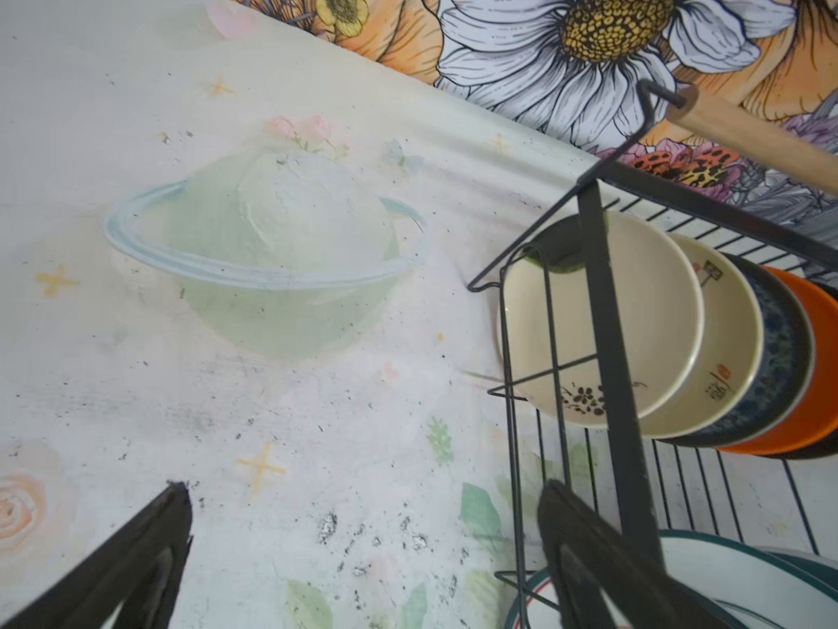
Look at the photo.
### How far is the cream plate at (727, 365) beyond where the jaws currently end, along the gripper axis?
approximately 12.1 cm

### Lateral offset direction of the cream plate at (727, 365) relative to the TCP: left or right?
right

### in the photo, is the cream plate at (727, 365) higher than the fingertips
yes

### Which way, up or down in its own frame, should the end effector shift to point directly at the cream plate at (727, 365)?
down

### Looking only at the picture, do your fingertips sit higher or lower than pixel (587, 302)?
lower

